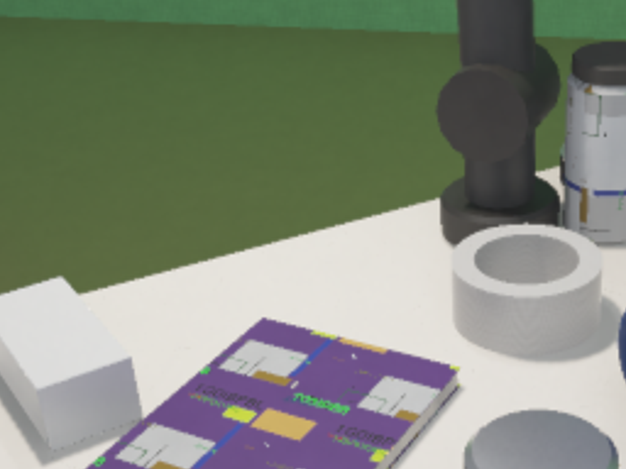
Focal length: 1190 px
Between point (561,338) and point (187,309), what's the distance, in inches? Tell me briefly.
Taking depth into account, point (561,338) and point (187,309) are 11.3 inches apart.

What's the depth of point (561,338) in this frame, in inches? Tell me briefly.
The z-distance from the camera to point (561,338) is 32.2 inches.

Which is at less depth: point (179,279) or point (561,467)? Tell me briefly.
Depth-wise, of point (179,279) and point (561,467), the nearer is point (561,467).

